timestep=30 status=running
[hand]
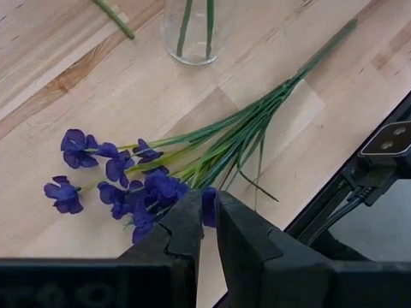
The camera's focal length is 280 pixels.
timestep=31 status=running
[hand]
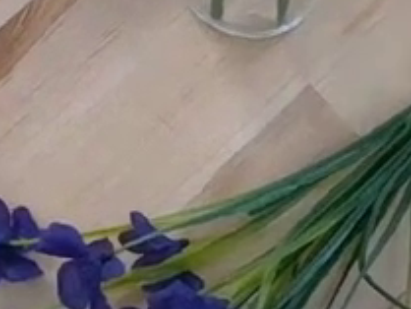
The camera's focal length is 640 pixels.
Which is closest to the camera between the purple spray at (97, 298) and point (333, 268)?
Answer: the purple spray at (97, 298)
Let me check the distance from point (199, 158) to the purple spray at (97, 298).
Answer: 72 millimeters
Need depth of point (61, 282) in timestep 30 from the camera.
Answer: 33 millimeters
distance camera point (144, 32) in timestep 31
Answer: 251 millimeters
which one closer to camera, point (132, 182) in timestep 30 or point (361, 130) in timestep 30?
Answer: point (132, 182) in timestep 30
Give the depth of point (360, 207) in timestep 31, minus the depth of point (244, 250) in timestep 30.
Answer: 145 millimeters
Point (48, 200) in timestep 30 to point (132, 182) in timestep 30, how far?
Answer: 68 millimeters
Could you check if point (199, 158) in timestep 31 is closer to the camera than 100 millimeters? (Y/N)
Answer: N
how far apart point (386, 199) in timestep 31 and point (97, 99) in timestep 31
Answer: 112 millimeters
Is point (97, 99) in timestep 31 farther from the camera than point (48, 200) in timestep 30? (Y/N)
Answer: Y
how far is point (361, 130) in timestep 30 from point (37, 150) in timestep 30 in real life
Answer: 292 millimeters
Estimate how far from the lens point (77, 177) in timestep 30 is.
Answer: 213 millimeters
